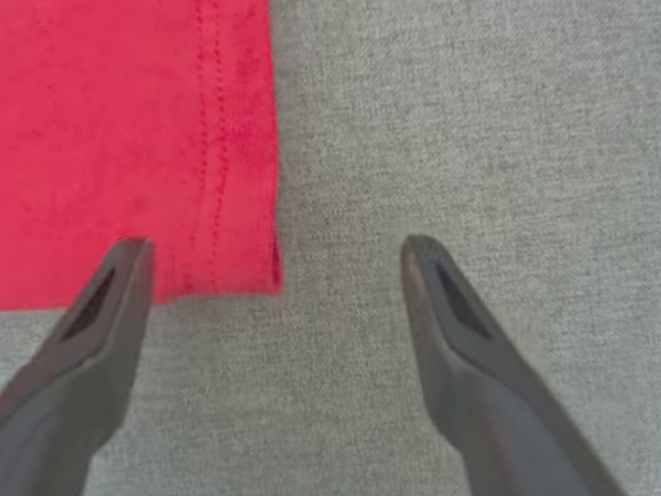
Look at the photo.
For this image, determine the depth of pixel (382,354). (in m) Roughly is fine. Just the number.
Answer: 0.15
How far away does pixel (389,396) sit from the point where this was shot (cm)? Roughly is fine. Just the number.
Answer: 15
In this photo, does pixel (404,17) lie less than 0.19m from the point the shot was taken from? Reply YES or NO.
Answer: YES
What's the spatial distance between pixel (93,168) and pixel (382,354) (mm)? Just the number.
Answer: 81
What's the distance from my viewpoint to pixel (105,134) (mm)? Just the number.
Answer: 145
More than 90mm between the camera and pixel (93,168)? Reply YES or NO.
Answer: YES
